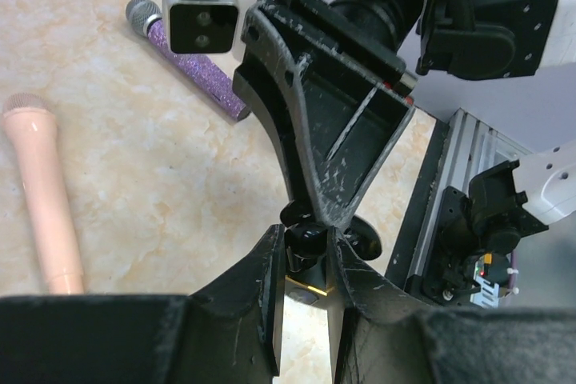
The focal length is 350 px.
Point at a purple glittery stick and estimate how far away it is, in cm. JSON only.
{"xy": [198, 67], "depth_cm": 48.5}
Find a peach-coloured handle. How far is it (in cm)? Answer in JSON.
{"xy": [30, 130], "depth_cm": 35.6}
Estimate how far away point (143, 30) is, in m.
0.501
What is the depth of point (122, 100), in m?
0.458
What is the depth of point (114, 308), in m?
0.034
